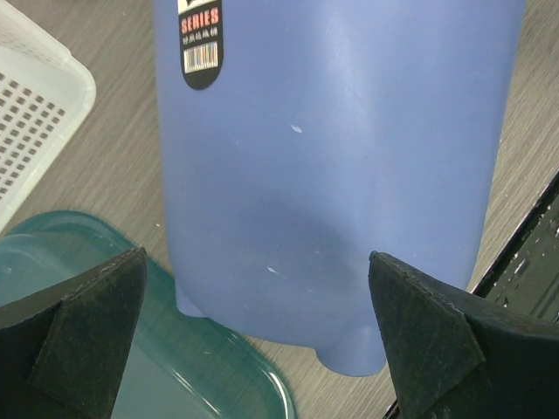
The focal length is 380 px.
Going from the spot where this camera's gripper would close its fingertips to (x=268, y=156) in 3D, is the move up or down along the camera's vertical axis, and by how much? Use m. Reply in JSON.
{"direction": "up", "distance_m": 0.043}

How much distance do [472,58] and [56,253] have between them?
329 mm

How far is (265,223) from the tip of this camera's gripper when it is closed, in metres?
0.038

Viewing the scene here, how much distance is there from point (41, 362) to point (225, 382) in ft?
1.045

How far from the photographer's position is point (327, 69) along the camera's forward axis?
0.531 feet

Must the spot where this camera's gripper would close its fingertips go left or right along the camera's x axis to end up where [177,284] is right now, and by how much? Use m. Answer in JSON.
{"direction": "left", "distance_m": 0.053}

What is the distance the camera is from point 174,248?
219mm

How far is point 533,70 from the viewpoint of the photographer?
37.1cm

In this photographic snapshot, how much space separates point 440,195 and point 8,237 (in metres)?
0.336

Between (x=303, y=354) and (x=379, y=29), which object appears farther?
(x=303, y=354)

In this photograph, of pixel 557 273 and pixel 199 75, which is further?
pixel 557 273

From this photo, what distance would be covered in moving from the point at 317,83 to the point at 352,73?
15mm

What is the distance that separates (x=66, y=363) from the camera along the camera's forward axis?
8.7cm

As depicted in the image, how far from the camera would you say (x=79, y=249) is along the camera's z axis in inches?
13.99

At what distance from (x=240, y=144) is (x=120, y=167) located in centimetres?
26.6

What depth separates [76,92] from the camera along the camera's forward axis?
15.51 inches

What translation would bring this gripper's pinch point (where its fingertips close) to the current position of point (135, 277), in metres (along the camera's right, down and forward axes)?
(-0.043, 0.006, -0.014)

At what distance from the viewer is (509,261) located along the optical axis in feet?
1.168

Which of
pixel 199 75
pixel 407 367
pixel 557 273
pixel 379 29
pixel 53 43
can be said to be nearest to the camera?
pixel 407 367

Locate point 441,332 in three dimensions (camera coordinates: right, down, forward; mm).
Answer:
(39, 29, 91)

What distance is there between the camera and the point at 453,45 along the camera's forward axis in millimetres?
171

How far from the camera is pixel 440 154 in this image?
7.15 inches

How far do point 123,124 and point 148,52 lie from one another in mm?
83

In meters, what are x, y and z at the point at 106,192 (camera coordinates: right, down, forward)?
(-0.184, -0.018, 0.393)

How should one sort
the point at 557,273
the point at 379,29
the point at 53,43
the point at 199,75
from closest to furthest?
1. the point at 379,29
2. the point at 199,75
3. the point at 557,273
4. the point at 53,43

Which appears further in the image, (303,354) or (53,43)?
(53,43)

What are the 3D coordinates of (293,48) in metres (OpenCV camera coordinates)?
(0.006, -0.068, 0.160)
